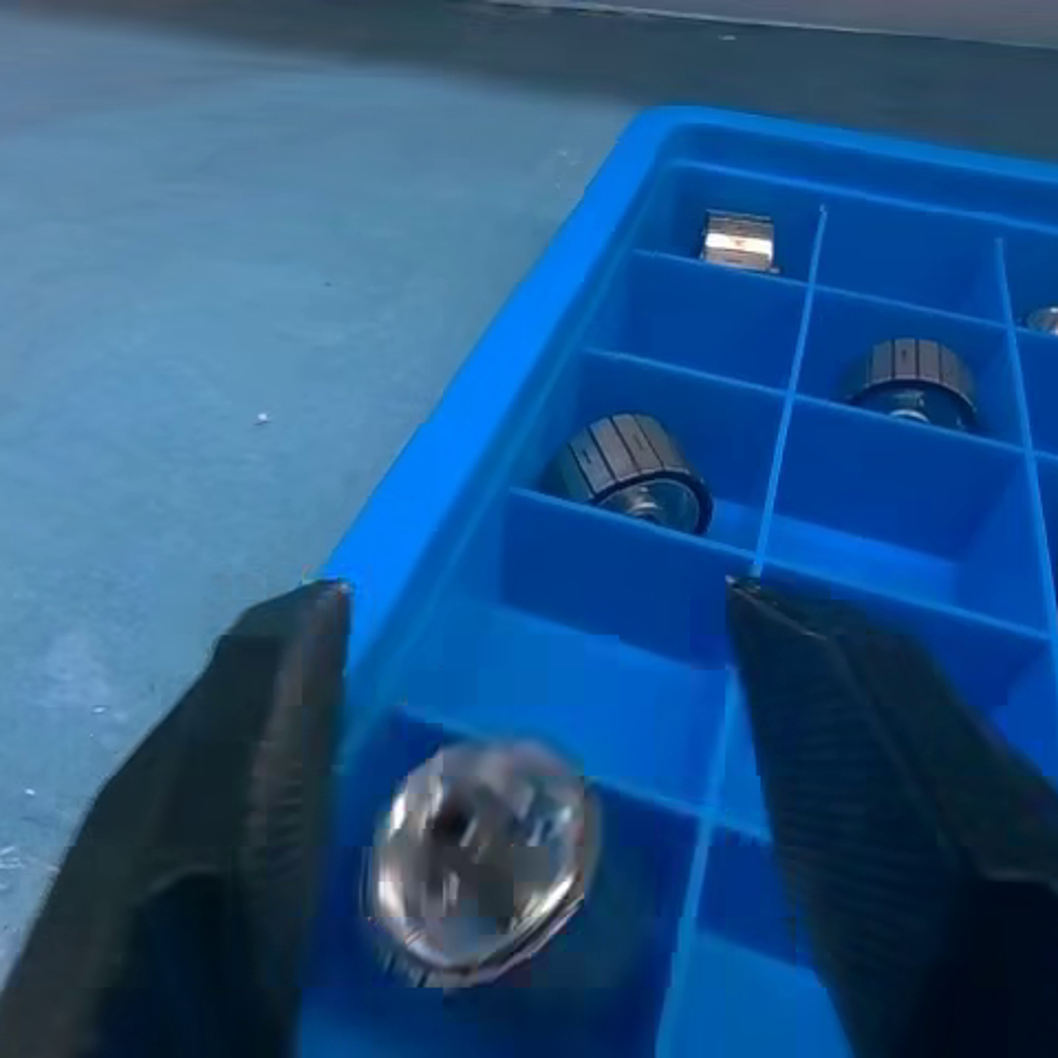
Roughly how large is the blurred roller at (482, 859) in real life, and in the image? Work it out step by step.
True size ≈ 3.2 cm
Edge pixels: (475, 983), (489, 741)
Apparent size = sqrt((489 - 475)^2 + (983 - 741)^2) = 242 px
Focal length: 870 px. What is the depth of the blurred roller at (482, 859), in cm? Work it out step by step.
Depth = focal length * true size / apparent size = 870 * 3.2 / 242 = 11.5 cm
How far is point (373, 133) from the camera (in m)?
0.421
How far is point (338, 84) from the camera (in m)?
0.475
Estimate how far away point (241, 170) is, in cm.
38.9
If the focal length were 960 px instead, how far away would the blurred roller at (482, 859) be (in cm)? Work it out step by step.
Depth = focal length * true size / apparent size = 960 * 3.2 / 242 = 12.7 cm
